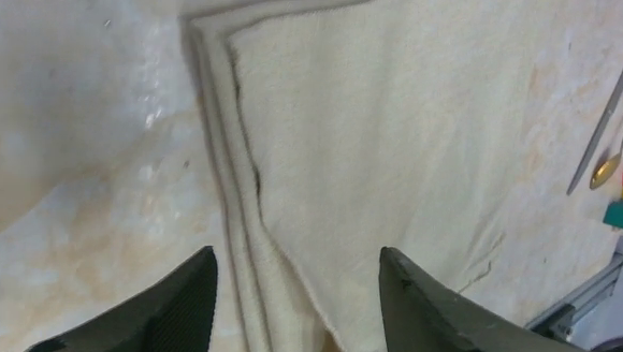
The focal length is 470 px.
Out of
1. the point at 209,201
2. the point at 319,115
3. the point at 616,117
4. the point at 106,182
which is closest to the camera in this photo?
the point at 106,182

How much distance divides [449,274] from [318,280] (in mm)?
149

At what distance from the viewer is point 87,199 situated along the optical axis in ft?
0.52

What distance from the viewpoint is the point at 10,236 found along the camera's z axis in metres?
0.14

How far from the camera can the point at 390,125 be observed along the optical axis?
255mm

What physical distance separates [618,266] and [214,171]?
79.3cm

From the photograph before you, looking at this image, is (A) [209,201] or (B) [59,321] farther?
(A) [209,201]

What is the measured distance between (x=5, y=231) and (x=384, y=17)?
0.18m

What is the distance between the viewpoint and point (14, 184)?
14.1 cm

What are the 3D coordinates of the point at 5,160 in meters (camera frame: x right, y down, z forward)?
(-0.093, -0.005, 0.137)

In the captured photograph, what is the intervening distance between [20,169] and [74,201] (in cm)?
2.0

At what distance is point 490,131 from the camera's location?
0.33 m

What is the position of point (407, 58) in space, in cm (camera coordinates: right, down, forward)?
(5.0, -6.2, 24.8)

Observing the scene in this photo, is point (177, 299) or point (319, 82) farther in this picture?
point (319, 82)

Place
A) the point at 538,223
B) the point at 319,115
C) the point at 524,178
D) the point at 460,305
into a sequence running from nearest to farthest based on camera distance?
the point at 460,305, the point at 319,115, the point at 524,178, the point at 538,223

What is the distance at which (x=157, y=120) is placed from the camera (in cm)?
16.6

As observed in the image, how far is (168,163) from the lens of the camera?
174 millimetres

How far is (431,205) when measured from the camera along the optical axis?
0.31m

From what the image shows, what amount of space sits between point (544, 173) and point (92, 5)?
0.40 meters

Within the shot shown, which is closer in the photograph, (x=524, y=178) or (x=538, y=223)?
(x=524, y=178)

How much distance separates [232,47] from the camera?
17.7cm

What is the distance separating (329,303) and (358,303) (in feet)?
0.10

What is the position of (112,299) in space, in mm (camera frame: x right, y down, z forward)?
(-77, 48, 174)
